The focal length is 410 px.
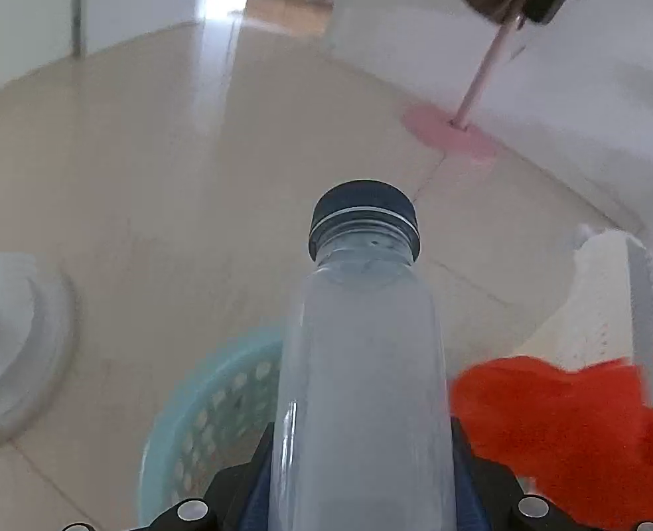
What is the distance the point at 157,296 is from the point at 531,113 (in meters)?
1.452

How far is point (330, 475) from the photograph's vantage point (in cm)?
7.6

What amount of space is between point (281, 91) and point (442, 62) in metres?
0.654

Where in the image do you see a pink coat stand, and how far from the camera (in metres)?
(449, 133), 1.339 metres

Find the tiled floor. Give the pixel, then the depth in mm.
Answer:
(180, 157), 961 mm

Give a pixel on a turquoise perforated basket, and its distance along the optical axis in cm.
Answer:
[206,416], 26.6 cm

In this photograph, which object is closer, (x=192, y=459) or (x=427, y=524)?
(x=427, y=524)

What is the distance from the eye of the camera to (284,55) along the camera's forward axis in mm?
1607

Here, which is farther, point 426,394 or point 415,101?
point 415,101

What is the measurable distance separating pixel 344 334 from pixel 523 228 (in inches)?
46.23

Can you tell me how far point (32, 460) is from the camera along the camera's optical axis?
0.434 meters

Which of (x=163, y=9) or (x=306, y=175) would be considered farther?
(x=163, y=9)

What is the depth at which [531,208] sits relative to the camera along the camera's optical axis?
121.8cm

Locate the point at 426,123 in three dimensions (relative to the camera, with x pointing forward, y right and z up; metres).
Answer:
(1.358, 0.339, 0.513)

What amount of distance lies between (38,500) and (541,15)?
1.609m

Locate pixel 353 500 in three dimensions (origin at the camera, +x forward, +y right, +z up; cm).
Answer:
(7.2, 0.5, -4.6)

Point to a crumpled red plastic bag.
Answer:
(578, 436)

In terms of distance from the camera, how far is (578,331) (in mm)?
315

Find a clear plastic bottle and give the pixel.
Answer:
[362,456]

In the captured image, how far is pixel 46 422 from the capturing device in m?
0.480

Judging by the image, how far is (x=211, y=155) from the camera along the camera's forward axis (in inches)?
38.88

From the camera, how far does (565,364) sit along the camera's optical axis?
0.959 feet
